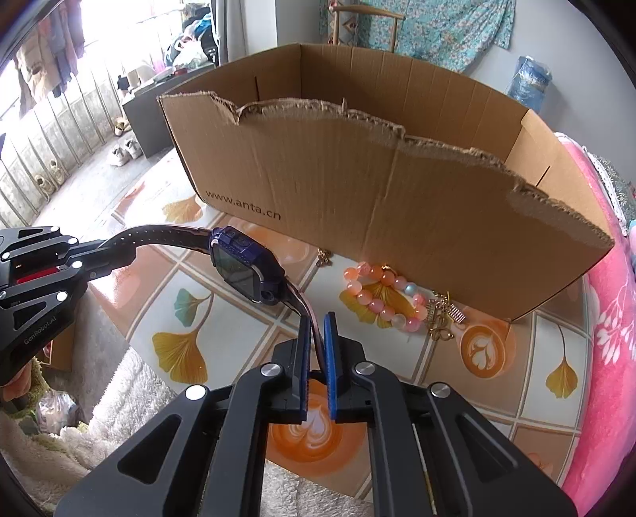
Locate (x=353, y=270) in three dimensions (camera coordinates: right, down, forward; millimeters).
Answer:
(23, 5, 149)

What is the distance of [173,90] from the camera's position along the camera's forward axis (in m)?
0.109

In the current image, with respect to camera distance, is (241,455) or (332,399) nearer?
(241,455)

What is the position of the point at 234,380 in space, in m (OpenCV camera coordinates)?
(-0.044, 0.063, 0.115)

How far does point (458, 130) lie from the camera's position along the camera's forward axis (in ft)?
0.750

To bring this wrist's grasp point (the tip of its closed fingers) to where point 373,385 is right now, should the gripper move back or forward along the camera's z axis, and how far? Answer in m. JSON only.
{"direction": "back", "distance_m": 0.062}

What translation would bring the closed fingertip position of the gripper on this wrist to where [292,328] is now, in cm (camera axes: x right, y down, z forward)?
(-1.4, 0.0, 0.4)

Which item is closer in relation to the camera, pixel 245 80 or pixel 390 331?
pixel 390 331

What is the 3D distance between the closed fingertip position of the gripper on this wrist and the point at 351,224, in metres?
0.060

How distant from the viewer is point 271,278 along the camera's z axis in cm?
11.5

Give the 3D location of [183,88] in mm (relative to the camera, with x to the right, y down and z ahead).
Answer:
(-90, -118, 116)

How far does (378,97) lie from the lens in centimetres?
24.6

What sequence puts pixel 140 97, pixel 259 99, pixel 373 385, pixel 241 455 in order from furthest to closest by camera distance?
1. pixel 140 97
2. pixel 259 99
3. pixel 373 385
4. pixel 241 455

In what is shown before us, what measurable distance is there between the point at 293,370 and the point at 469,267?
0.339ft

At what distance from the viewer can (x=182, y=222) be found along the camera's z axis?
17.6 centimetres

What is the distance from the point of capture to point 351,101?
264 mm

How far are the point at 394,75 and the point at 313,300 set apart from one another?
0.273m

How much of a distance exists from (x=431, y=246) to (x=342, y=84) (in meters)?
0.257

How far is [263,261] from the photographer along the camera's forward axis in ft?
0.367

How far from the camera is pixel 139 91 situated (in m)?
0.752

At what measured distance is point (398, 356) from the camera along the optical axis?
0.123m

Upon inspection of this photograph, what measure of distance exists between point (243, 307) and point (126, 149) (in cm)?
156.0

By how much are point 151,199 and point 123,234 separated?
0.331ft

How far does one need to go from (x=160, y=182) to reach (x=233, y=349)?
0.194 m

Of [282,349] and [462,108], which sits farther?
[462,108]

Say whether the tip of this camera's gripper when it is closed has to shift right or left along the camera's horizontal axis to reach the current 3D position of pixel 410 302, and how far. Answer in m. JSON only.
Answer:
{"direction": "right", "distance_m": 0.057}

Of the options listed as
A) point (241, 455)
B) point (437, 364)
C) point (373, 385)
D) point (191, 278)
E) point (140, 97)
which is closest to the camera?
point (241, 455)
